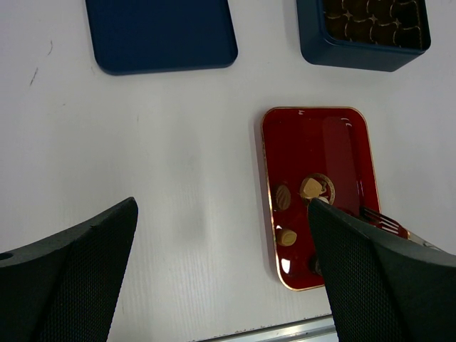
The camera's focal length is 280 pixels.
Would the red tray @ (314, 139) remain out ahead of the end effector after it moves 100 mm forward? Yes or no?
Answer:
yes
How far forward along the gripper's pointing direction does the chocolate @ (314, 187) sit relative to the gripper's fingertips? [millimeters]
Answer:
~145 mm
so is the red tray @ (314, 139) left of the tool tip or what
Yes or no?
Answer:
no
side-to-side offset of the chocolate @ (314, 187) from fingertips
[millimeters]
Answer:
121 mm to the right
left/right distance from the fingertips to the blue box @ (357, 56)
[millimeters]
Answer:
194 mm to the right
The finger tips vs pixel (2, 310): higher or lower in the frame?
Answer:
higher
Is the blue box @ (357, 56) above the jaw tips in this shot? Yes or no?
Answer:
yes
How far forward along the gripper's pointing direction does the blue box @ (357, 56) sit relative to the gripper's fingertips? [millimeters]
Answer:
~306 mm
